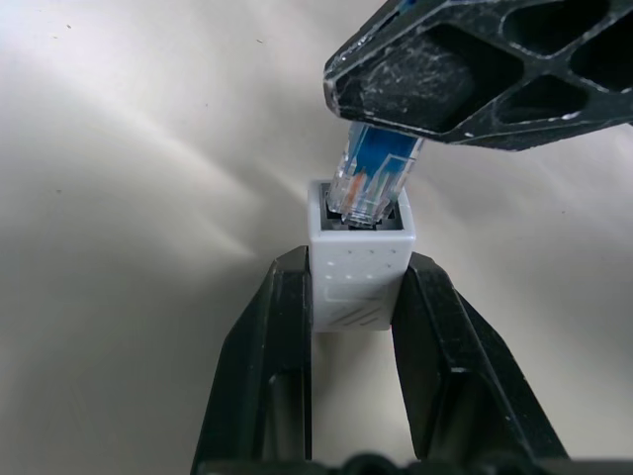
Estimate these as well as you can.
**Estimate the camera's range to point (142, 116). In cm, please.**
11 cm, roughly.

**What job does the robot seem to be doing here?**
It looks like a clear network-style plug is being inserted into or removed from a white socket block.

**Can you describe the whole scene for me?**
Two black gripper fingers hold a small white block with an opening in its top. Another black gripper comes in from the upper right, with a clear plug on a blue cable poking out below it toward the opening. Behind them is a plain, pale surface with soft reflections and a few tiny specks.

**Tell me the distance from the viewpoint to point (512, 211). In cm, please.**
It's 14 cm away.

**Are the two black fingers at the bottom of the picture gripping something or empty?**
They are closed around a small white block, gripping it from both sides.

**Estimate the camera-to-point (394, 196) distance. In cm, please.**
Roughly 7 cm.

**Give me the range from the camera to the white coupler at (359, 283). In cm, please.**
It's roughly 8 cm from the lens.

